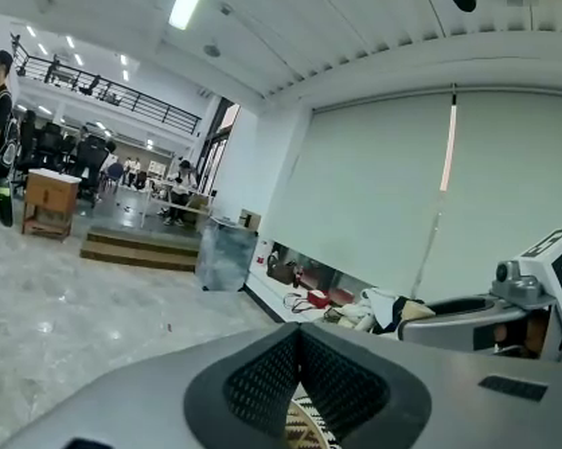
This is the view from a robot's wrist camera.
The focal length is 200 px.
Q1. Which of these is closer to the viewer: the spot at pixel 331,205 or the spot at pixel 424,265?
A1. the spot at pixel 424,265

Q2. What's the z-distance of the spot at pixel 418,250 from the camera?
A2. 1.32 m

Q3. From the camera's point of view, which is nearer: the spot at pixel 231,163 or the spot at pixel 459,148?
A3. the spot at pixel 459,148

